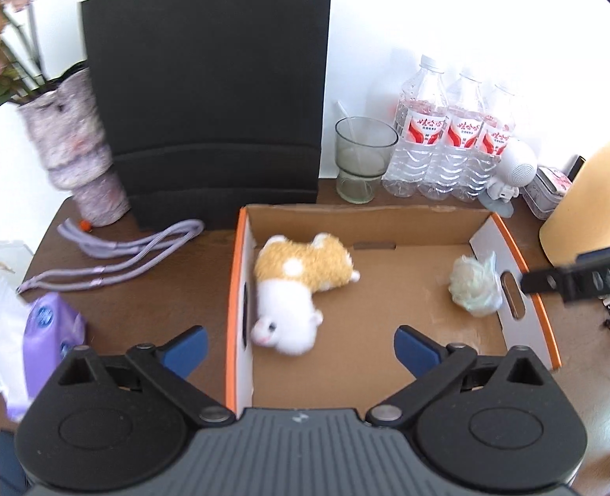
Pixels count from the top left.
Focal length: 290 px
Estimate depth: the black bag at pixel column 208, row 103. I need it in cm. Approx. 25.9 centimetres.
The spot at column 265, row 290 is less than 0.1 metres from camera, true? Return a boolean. False
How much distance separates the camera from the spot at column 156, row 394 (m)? Approx. 0.066 metres.
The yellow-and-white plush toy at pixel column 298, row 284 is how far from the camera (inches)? Approx. 11.1 inches.
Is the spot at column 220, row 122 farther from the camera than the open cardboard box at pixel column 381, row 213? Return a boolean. False
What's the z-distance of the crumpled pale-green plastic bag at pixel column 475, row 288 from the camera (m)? Approx. 0.297 metres.
